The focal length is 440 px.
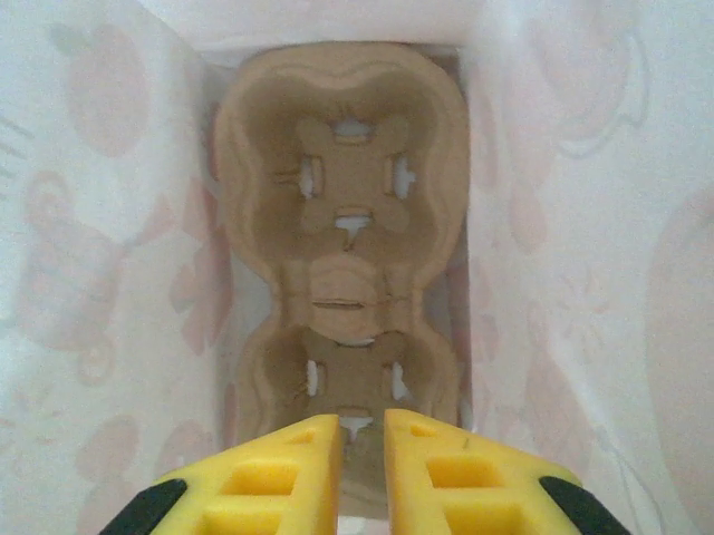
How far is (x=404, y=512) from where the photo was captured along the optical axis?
0.190ft

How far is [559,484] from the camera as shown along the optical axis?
61 mm

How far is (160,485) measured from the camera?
6.2 cm

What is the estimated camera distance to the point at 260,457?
7.1cm

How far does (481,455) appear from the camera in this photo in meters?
0.071

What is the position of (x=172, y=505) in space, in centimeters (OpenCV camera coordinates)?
(-2.5, 3.2, 5.8)

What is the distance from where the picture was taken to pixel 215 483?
0.208ft

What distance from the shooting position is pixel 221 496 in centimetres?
6.0

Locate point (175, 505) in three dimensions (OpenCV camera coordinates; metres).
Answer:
(-0.025, 0.032, 0.058)

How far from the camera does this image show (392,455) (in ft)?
0.242

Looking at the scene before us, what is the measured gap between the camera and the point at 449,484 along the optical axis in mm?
72
